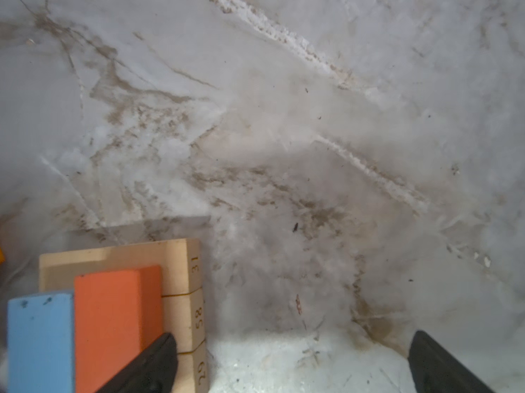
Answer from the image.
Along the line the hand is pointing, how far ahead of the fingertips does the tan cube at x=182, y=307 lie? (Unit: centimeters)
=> The tan cube at x=182, y=307: 2.0 cm.
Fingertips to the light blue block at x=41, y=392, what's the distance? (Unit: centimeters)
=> roughly 10.5 cm
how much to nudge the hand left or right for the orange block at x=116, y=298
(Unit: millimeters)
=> Approximately 72 mm to the left.
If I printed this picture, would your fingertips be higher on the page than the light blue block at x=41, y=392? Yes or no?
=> Yes.
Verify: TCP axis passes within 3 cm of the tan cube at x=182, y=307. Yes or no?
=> No
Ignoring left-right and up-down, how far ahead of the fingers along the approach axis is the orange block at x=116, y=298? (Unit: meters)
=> Something like 0.012 m.
